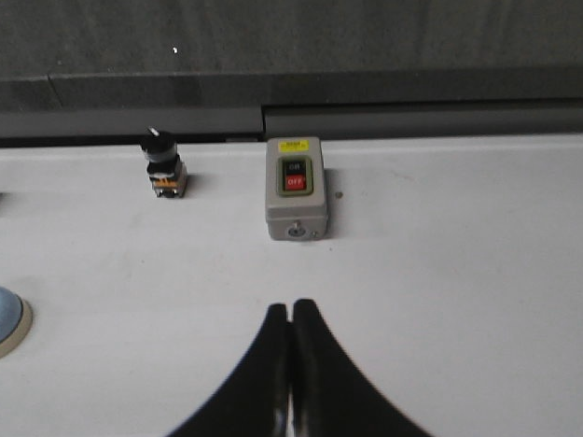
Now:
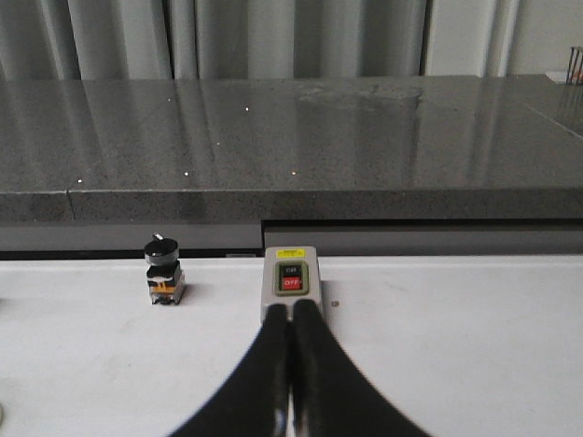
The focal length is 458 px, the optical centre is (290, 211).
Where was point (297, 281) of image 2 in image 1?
[300, 180]
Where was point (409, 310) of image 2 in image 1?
[412, 200]
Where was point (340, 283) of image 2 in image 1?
[345, 172]
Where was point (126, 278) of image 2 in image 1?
[127, 167]
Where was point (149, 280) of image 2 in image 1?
[151, 176]
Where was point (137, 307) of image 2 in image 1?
[142, 201]
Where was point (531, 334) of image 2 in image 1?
[531, 224]
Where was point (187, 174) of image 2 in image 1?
[176, 50]
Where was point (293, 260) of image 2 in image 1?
[296, 155]
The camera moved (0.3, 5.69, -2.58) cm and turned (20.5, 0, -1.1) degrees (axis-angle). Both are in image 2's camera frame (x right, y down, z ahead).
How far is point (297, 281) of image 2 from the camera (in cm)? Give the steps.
In image 1: (300, 180)
Lens distortion: small
With the camera's turn undone = (300, 180) rotated by (-20.5, 0, 1.1) degrees = (299, 348)
Shift in y = 348 - 281 = 67 px
Pixels from centre = 348 - 211 = 137 px
Depth = (focal length * move down - pixels from centre * move ahead) / shift = (458 * 5.69 - 137 * (-2.58)) / 67 = (2606.02 - (-353.46)) / 67 = 2959.48 / 67 = 44.2 cm
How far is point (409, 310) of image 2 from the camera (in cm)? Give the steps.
In image 1: (412, 200)
Lens distortion: small
With the camera's turn undone = (412, 200) rotated by (-20.5, 0, 1.1) degrees = (418, 372)
Shift in y = 372 - 310 = 62 px
Pixels from centre = 372 - 211 = 161 px
Depth = (focal length * move down - pixels from centre * move ahead) / shift = (458 * 5.69 - 161 * (-2.58)) / 62 = (2606.02 - (-415.38)) / 62 = 3021.4 / 62 = 48.7 cm
